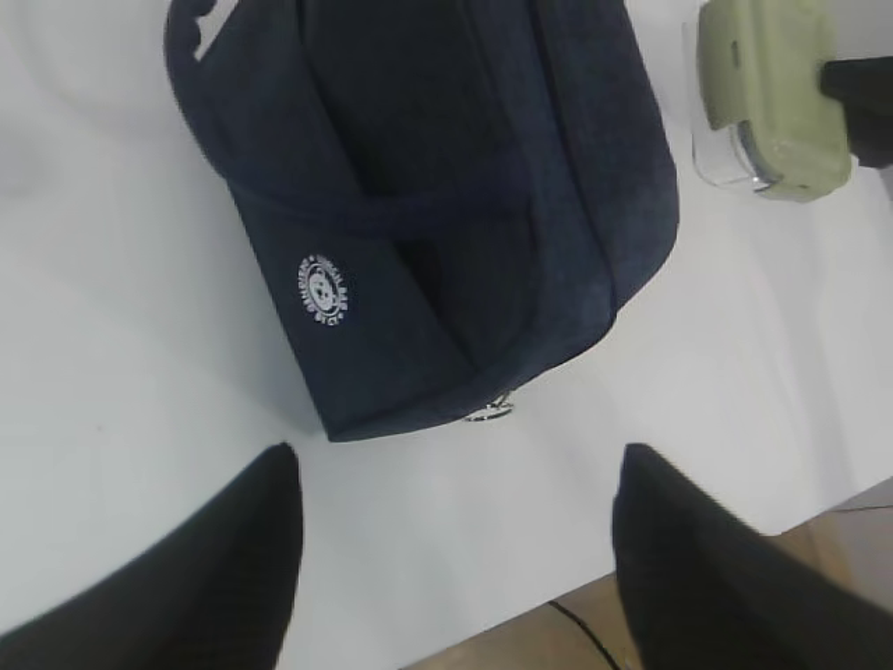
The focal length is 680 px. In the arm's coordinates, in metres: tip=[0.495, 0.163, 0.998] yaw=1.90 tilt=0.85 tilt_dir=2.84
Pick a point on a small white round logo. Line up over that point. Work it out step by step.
Small white round logo: pixel (325, 289)
Spot straight below the gripper: (210, 509)
Offset right in the image ≈ 0.010 m
Offset up in the image ≈ 0.065 m
Image right, in the arm's axes = (cos(yaw), sin(yaw)) = (cos(1.90), sin(1.90)) = (-0.323, 0.946)
Image up, in the arm's axes = (-sin(yaw), cos(yaw)) = (-0.946, -0.323)
Move = offset right × image right + offset up × image up = 0.010 × (-0.323, 0.946) + 0.065 × (-0.946, -0.323) = (-0.065, -0.012) m
New position = tip + move = (0.495, 0.163) + (-0.065, -0.012) = (0.430, 0.151) m
Length of the move = √((-0.065)² + (-0.012)²) = 0.066 m
Lined up before moving (within 0.02 m)? 0.066 ≥ 0.02, so no
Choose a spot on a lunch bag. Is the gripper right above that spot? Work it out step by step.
Lunch bag: pixel (420, 210)
Spot straight below the gripper: (210, 509)
Offset right in the image ≈ 0.004 m
Offset up in the image ≈ 0.065 m
Image right, in the arm's axes = (cos(yaw), sin(yaw)) = (cos(1.90), sin(1.90)) = (-0.323, 0.946)
Image up, in the arm's axes = (-sin(yaw), cos(yaw)) = (-0.946, -0.323)
Move = offset right × image right + offset up × image up = 0.004 × (-0.323, 0.946) + 0.065 × (-0.946, -0.323) = (-0.063, -0.017) m
New position = tip + move = (0.495, 0.163) + (-0.063, -0.017) = (0.432, 0.146) m
Length of the move = √((-0.063)² + (-0.017)²) = 0.065 m
Lined up (within 0.02 m)? 0.065 ≥ 0.02, so no
